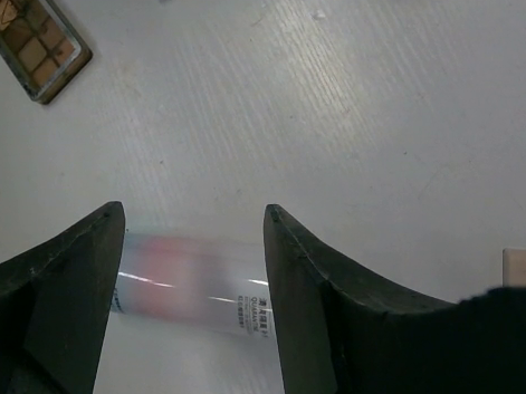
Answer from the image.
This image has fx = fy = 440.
Input: After a horizontal mirror of the image, is the multicolour palette near (38, 44) found to the right or left of the white bottle near (180, 279)?
A. left
B. right
Output: B
Input: Which way does the white bottle near (180, 279) slide in the picture if it's pulled away from the multicolour palette near (38, 44), right or left?
A. left
B. right
Output: B
